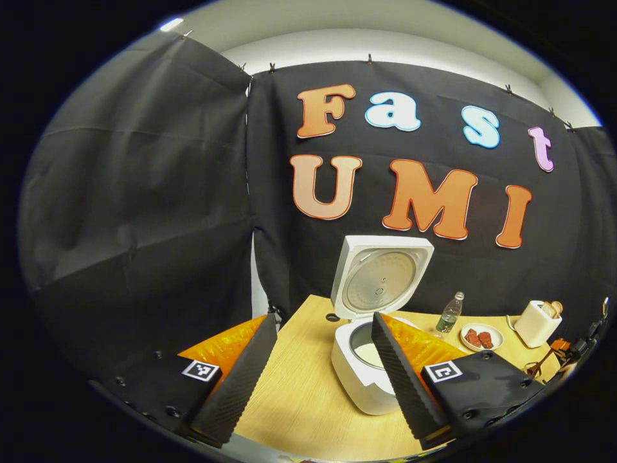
**How far does the white rice cooker lie from the point of view of this shot?**
27.5 cm

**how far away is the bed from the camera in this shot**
No bed in view, so I can't say.

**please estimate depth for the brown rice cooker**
I don't see any brown rice cooker in this image.

**What's the additional depth of the surface at (x=258, y=236) compared with the surface at (x=354, y=273)?**
64.1 cm

